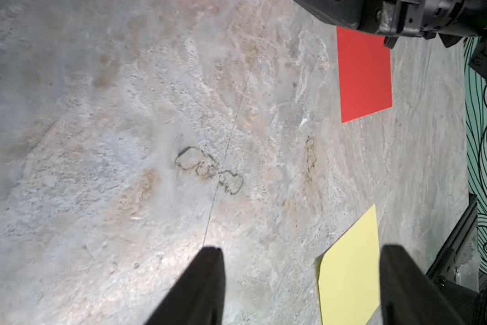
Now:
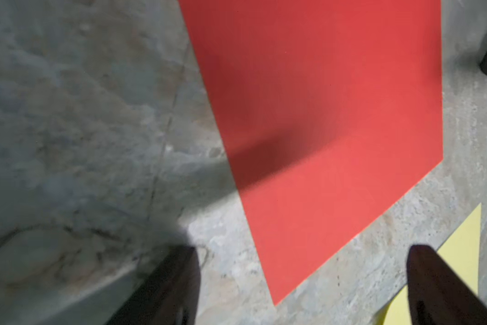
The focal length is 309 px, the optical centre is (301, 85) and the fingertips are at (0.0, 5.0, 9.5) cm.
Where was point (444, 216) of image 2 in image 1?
[352, 204]
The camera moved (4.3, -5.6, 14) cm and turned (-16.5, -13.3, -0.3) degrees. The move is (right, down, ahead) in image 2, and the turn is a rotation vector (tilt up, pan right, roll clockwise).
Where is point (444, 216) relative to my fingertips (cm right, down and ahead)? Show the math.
Same point in image 1: (352, 204)
Lens distortion: small
Without the rotation = (352, 204) rotated by (16.5, 13.3, 0.3) degrees = (424, 114)
Parallax in y = 114 − 216 = -102 px
Pixels from centre = 114 − 85 = 29 px
Depth = (focal length × move down − pixels from centre × move ahead) ÷ parallax = (309 × (-5.6) − 29 × 14) ÷ (-102) = (-1730.4 − 406) ÷ (-102) = -2136.4 ÷ (-102) = 20.9 cm
Right of the camera ≈ 9.7 cm
Down from the camera ≈ 8.3 cm
From the fingertips = (right, down, depth) − fingertips = (9.7, 8.3, 20.9) − (0.0, 5.0, 9.5) = (9.7, 3.3, 11.4) cm
Between the fingers? no
